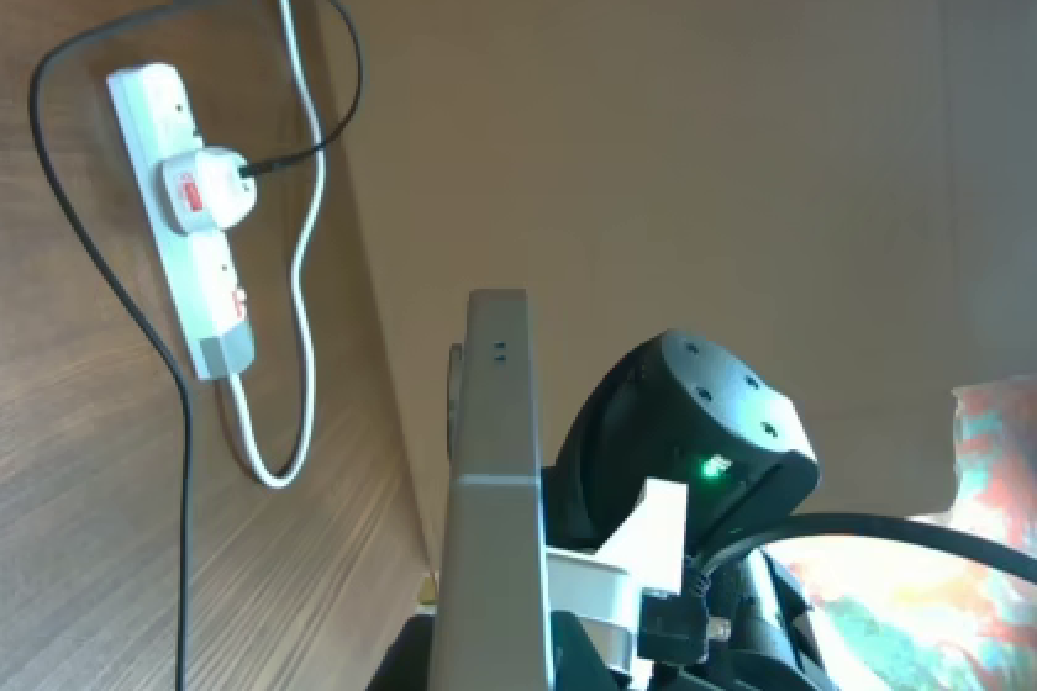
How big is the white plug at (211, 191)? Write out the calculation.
Real size ≈ 5.1 cm
Opposite edges: (198, 148), (223, 231)
Apparent size = sqrt((223 - 198)^2 + (231 - 148)^2) = 87 px
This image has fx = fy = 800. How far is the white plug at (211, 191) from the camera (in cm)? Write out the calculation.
Depth = focal length * real size / apparent size = 800 * 5.1 / 87 = 46.9 cm
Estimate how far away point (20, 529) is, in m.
0.372
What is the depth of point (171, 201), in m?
0.484
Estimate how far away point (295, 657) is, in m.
0.635
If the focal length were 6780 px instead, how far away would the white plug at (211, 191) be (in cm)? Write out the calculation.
Depth = focal length * real size / apparent size = 6780 * 5.1 / 87 = 397.4 cm
